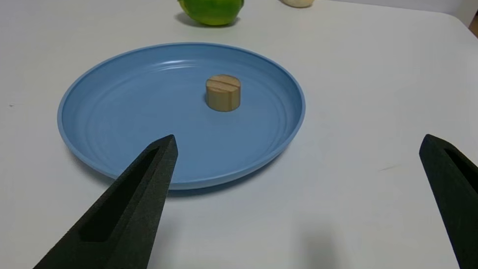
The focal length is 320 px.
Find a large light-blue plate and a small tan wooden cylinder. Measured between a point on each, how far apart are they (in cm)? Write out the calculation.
Large light-blue plate: pixel (115, 126), depth: about 26.7 cm
Small tan wooden cylinder: pixel (222, 93), depth: about 28.1 cm
Offset across the image: about 9.3 cm
Depth offset = 28.1 - 26.7 = 1.4 cm
Total distance = sqrt(offset across the image^2 + depth offset^2) = sqrt(9.3^2 + 1.4^2) = 9.4 cm
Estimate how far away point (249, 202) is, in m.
0.229
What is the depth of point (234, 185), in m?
0.239
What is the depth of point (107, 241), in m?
0.072
